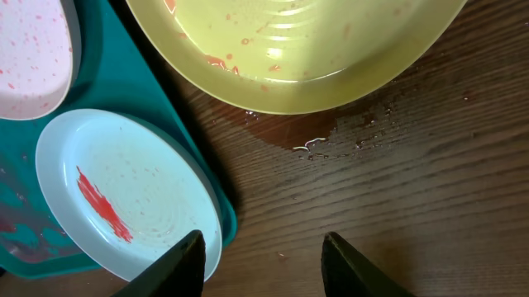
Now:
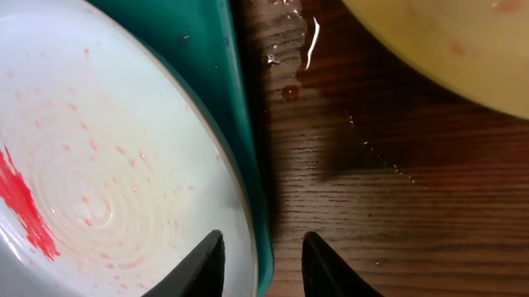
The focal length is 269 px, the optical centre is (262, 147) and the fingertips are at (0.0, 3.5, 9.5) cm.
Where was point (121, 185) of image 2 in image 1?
[151, 187]
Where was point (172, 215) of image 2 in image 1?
[179, 197]
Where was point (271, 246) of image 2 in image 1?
[233, 205]
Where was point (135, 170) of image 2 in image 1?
[155, 178]
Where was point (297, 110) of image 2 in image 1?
[219, 129]
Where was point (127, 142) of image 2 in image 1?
[148, 165]
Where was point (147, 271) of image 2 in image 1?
[177, 232]
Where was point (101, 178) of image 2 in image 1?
[141, 187]
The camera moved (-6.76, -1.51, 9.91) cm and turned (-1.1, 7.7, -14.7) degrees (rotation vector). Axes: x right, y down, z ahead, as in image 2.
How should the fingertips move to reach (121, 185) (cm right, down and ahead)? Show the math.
In image 1: (151, 187)
Lens distortion: small
Corrected for the turn = (151, 187) rotated by (1.1, -7.7, 14.7) degrees = (100, 148)
Shift in y = 148 - 185 = -37 px
Pixels from centre = 148 - 147 = 1 px
Depth = (focal length × move down - pixels from centre × move ahead) / shift = (269 × (-1.51) - 1 × 9.91) / (-37) = (-406.19 - 9.91) / (-37) = -416.1 / (-37) = 11.2 cm
Right of the camera = (x - centre x) × depth / focal length = (121 - 262) × 11.2 / 269 = -5.9 cm
Down from the camera = (y - centre y) × depth / focal length = (185 - 147) × 11.2 / 269 = 1.6 cm
Offset = (right, down, depth) - fingertips = (-5.9, 1.6, 11.2) - (0.0, 3.5, 9.5) = (-5.9, -1.9, 1.7) cm
Between the fingers? no
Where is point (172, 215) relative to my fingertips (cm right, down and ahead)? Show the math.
In image 1: (179, 197)
Lens distortion: small
Corrected for the turn = (179, 197) rotated by (1.1, -7.7, 14.7) degrees = (128, 166)
Shift in y = 166 - 215 = -49 px
Pixels from centre = 166 - 147 = 19 px
Depth = (focal length × move down - pixels from centre × move ahead) / shift = (269 × (-1.51) - 19 × 9.91) / (-49) = (-406.19 - 188.29) / (-49) = -594.48 / (-49) = 12.1 cm
Right of the camera = (x - centre x) × depth / focal length = (172 - 262) × 12.1 / 269 = -4.0 cm
Down from the camera = (y - centre y) × depth / focal length = (215 - 147) × 12.1 / 269 = 3.1 cm
Offset = (right, down, depth) - fingertips = (-4.0, 3.1, 12.1) - (0.0, 3.5, 9.5) = (-4.0, -0.4, 2.6) cm
Between the fingers? no
